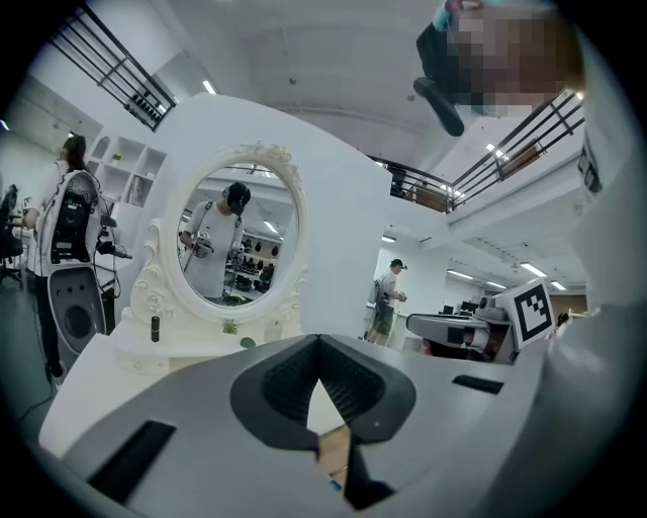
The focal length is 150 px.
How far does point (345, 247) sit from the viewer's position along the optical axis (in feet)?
3.143

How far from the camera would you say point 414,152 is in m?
3.685

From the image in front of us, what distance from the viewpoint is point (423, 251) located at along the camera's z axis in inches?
143.45

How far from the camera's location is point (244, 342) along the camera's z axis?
0.464 metres

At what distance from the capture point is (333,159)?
3.383 feet

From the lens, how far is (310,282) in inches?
35.05

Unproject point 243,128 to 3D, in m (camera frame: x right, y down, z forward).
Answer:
(-0.566, -0.936, 0.832)

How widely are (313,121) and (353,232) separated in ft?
16.827

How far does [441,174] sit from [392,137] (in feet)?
6.104

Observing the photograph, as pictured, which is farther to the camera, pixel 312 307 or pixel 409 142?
pixel 409 142

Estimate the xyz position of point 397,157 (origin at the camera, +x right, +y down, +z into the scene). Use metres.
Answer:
(2.505, -3.337, 4.181)

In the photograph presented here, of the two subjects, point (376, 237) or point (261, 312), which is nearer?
point (261, 312)

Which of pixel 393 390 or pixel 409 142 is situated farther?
pixel 409 142

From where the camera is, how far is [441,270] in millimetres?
3566

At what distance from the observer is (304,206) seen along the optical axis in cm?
65.5

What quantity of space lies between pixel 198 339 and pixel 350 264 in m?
0.852

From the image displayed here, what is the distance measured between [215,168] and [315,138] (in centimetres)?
102.3
